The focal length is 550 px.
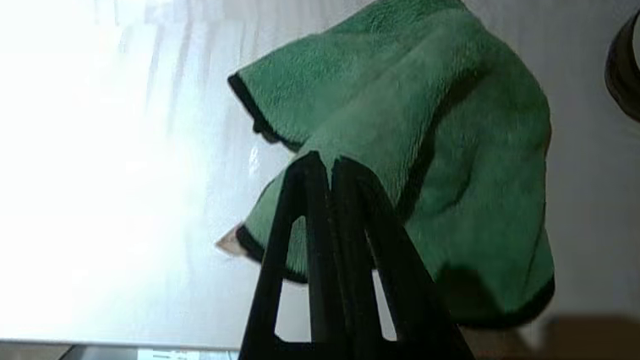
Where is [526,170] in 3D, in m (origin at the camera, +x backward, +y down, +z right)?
(-0.295, -0.005, 0.109)

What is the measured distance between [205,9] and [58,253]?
0.603 ft

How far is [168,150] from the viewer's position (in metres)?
0.342

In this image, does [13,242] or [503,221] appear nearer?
[503,221]

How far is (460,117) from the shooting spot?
11.07 inches

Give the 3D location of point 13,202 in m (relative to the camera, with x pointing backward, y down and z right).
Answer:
(-0.346, 0.015, -0.201)

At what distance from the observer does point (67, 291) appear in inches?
13.09

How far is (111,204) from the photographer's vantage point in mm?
339

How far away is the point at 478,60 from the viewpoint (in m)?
0.268

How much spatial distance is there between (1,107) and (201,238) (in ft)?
0.554

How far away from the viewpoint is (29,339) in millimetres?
330

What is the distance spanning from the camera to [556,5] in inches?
13.02

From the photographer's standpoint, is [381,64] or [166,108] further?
[166,108]

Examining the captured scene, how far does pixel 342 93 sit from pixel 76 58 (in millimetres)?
189

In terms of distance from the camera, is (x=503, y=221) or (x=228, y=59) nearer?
(x=503, y=221)

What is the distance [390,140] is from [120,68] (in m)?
0.203

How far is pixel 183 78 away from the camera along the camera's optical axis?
34.9 cm

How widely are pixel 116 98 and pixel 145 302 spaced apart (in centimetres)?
13.3

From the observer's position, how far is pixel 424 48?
0.858 feet

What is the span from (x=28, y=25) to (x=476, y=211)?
0.317 meters

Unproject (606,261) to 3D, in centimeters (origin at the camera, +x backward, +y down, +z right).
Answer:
(-30.5, 4.5, 15.6)
